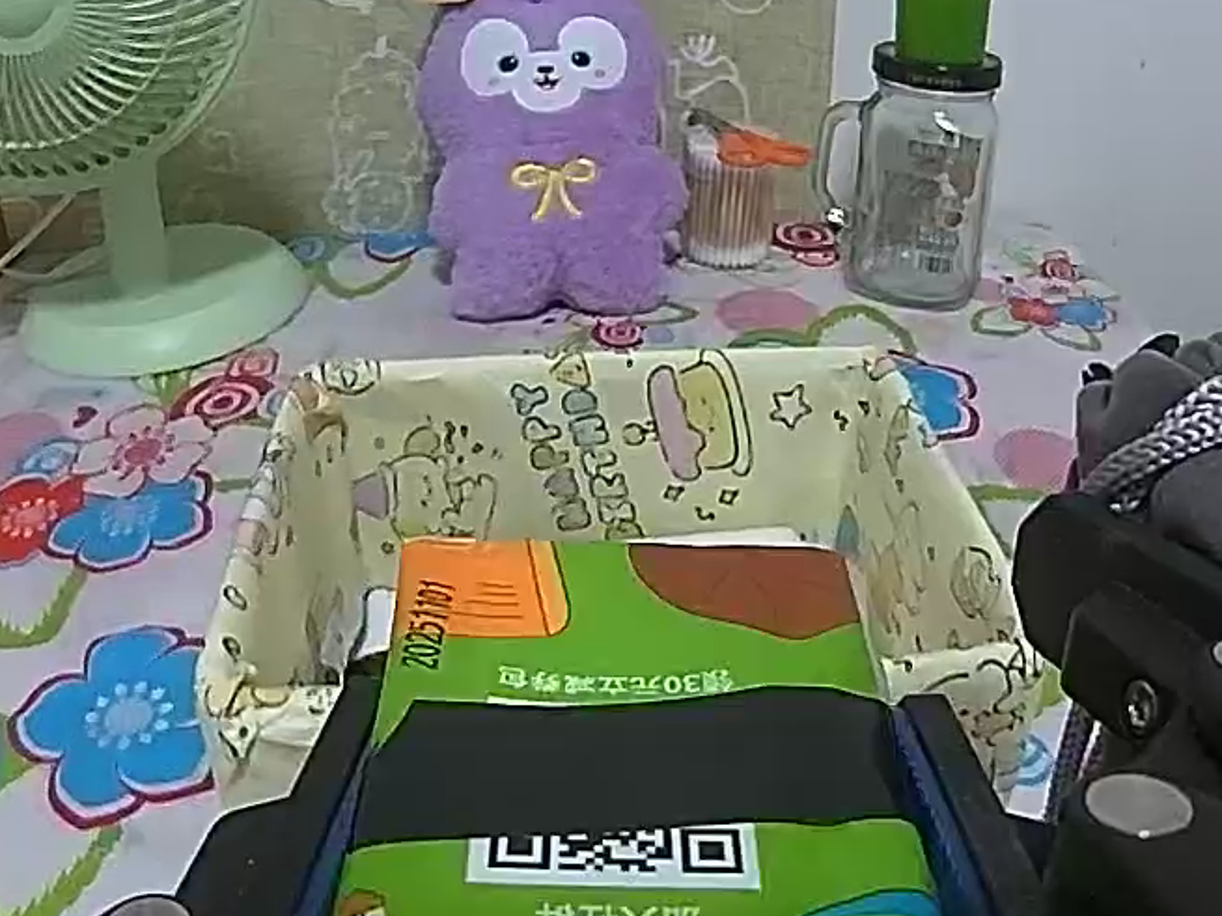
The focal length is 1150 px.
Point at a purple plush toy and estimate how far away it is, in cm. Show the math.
Location: (551, 155)
Endpoints: (427, 142), (661, 122)
Apparent span = sqrt((661 - 427)^2 + (142 - 122)^2) = 235 px
Actual span ≈ 12.8 cm
Distance from the camera = focal length * actual span / apparent span = 1150 * 12.8 / 235 = 62.6 cm
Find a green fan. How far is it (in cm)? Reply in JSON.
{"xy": [47, 43], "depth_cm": 42.7}
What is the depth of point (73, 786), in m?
0.321
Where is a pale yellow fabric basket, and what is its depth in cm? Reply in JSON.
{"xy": [439, 454], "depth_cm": 36.7}
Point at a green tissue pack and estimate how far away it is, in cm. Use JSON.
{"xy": [625, 827], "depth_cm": 9.0}
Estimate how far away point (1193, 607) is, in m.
0.099
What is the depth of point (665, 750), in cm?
9.9
